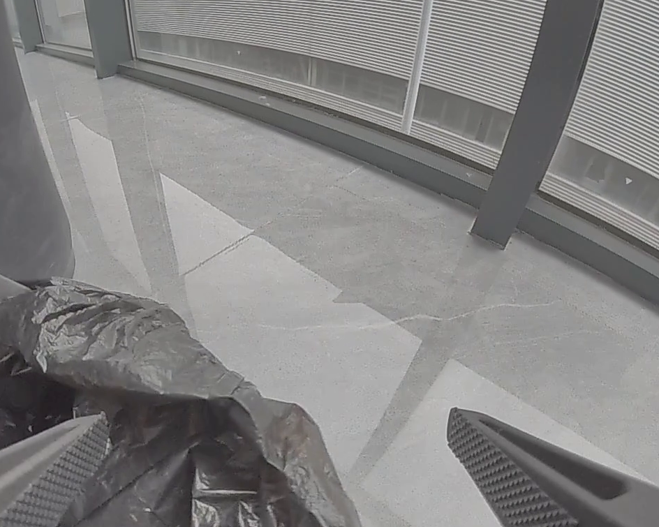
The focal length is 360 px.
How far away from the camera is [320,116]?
0.799m

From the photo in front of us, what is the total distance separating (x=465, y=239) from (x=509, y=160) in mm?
141

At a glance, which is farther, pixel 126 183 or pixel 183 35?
pixel 183 35

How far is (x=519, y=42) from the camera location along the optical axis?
525 millimetres

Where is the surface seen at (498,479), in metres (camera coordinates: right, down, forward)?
(0.040, 0.050, 0.075)

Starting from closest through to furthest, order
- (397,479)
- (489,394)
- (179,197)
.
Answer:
(397,479) < (489,394) < (179,197)

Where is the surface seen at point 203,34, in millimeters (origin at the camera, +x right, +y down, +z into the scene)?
(-363, -690, 921)

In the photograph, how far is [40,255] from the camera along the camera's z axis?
1.093 feet

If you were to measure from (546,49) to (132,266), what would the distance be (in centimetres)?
63.7

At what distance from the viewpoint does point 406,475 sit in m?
0.311

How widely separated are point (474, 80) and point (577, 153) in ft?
0.740

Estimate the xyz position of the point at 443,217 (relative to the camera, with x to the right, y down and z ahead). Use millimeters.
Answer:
(197, -77, 616)

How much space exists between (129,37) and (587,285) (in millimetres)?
1598

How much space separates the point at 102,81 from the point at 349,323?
1.366 meters

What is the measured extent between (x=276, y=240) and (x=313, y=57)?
513 millimetres

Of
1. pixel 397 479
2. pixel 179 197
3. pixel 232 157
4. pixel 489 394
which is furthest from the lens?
pixel 232 157

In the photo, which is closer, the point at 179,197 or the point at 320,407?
the point at 320,407

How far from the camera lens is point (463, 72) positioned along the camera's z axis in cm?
61.3

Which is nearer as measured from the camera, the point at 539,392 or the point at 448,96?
the point at 539,392

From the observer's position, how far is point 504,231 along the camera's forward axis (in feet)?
1.824

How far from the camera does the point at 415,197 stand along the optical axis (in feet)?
2.150

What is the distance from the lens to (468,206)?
0.644 meters

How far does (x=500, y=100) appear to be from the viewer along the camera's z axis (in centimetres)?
60.4
